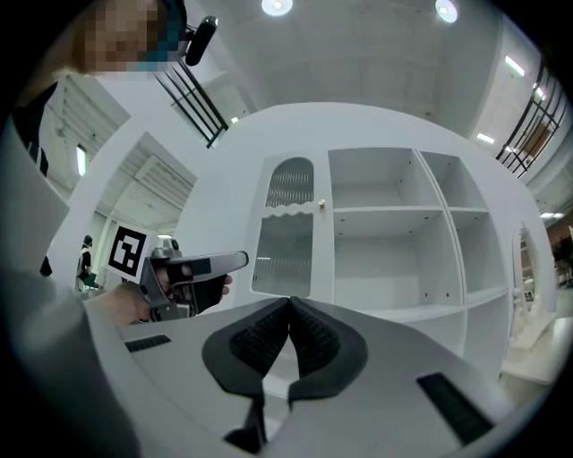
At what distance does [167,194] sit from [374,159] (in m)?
2.949

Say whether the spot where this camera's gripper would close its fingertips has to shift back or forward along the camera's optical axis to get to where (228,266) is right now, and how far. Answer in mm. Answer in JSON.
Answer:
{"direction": "forward", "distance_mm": 69}

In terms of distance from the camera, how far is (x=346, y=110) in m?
1.149

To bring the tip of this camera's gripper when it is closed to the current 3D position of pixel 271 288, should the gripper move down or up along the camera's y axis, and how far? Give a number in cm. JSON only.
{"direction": "down", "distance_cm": 12.5}

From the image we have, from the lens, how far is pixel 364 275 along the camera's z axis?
521 millimetres

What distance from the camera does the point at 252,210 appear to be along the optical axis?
20.21 inches

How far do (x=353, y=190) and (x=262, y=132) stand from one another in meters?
1.293

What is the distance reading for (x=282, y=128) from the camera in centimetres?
127.7

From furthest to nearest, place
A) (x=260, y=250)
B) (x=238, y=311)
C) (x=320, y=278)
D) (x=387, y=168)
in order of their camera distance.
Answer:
(x=387, y=168)
(x=260, y=250)
(x=320, y=278)
(x=238, y=311)

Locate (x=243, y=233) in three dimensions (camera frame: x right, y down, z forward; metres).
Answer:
(-0.272, 0.038, 0.818)

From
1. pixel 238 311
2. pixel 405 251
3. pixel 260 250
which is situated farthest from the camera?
pixel 405 251

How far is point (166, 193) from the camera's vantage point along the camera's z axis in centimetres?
192.0

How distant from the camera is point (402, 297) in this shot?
0.428 metres

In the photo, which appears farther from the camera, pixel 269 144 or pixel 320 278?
pixel 269 144

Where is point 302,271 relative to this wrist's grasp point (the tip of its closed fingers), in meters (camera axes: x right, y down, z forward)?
(0.047, 0.068, 0.258)

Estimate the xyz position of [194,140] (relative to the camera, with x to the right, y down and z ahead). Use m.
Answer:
(-1.161, -1.089, 1.320)

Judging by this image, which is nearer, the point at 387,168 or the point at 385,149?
the point at 385,149

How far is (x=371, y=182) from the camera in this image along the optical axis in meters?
0.675

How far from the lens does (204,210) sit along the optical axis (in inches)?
42.05

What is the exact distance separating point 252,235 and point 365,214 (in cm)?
39.5

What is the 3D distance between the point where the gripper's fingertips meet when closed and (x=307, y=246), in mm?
290

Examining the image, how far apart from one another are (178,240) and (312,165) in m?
1.281

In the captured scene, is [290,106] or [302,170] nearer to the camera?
[302,170]

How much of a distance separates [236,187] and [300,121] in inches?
40.35

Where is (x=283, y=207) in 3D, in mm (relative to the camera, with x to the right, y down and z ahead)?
(-15, -70, 470)

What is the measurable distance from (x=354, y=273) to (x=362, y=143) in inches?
36.48

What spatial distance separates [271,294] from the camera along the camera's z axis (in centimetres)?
36.5
